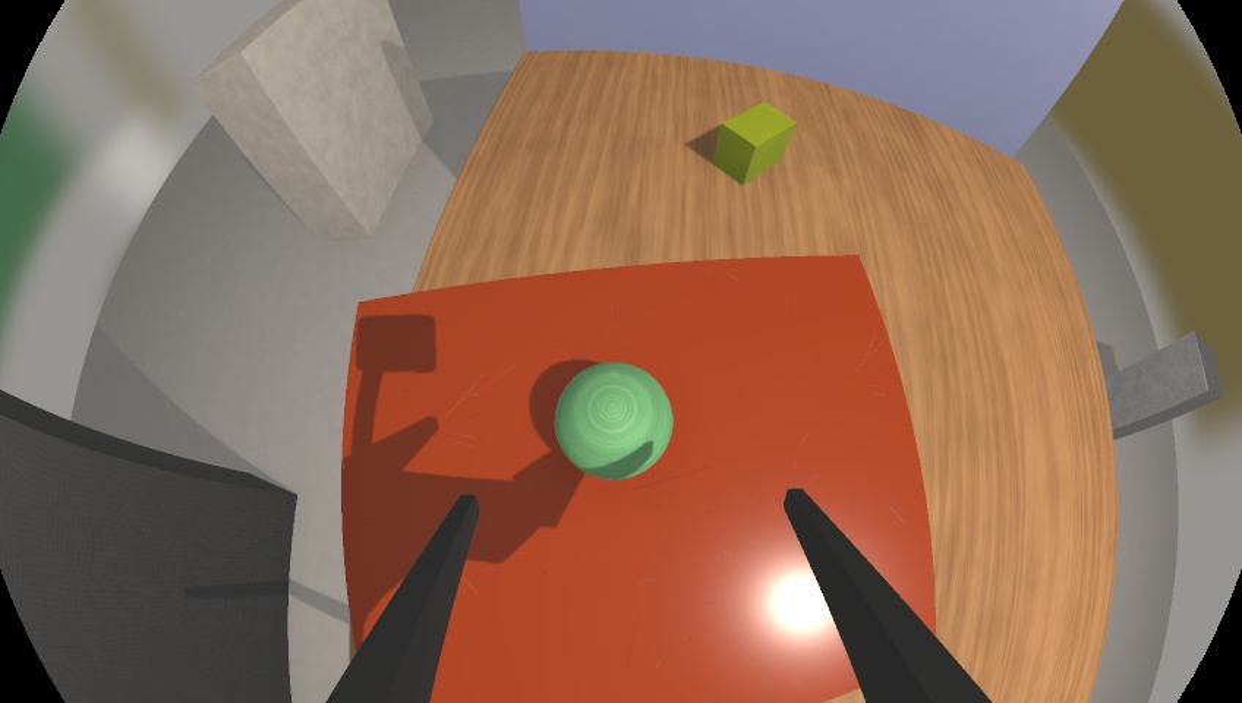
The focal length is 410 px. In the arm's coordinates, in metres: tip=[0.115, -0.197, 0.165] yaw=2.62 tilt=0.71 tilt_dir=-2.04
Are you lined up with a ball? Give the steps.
Ball: pixel (614, 421)
Going straight down, the gripper lands at: (628, 504)
Gap right in the picture ≈ -0.007 m
Gap up in the picture ≈ 0.041 m
Picture right, in the arm's axes = (cos(yaw), sin(yaw)) = (cos(2.62), sin(2.62)) = (-0.867, 0.498)
Picture up, in the arm's axes = (-sin(yaw), cos(yaw)) = (-0.498, -0.867)
Move = gap right × picture right + gap up × picture up = -0.007 × (-0.867, 0.498) + 0.041 × (-0.498, -0.867) = (-0.014, -0.039) m
New position = tip + move = (0.115, -0.197) + (-0.014, -0.039) = (0.101, -0.236) m
Length of the move = √((-0.014)² + (-0.039)²) = 0.041 m
Lined up (within 0.02 m)? 0.041 ≥ 0.02, so no
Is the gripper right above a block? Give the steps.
Block: pixel (753, 142)
Going straight down, the gripper lands at: (628, 504)
Gap right in the picture ≈ 0.107 m
Gap up in the picture ≈ 0.265 m
Picture right, in the arm's axes = (cos(yaw), sin(yaw)) = (cos(2.62), sin(2.62)) = (-0.867, 0.498)
Picture up, in the arm's axes = (-sin(yaw), cos(yaw)) = (-0.498, -0.867)
Move = gap right × picture right + gap up × picture up = 0.107 × (-0.867, 0.498) + 0.265 × (-0.498, -0.867) = (-0.225, -0.176) m
New position = tip + move = (0.115, -0.197) + (-0.225, -0.176) = (-0.110, -0.373) m
Length of the move = √((-0.225)² + (-0.176)²) = 0.286 m
Lined up (within 0.02 m)? 0.286 ≥ 0.02, so no
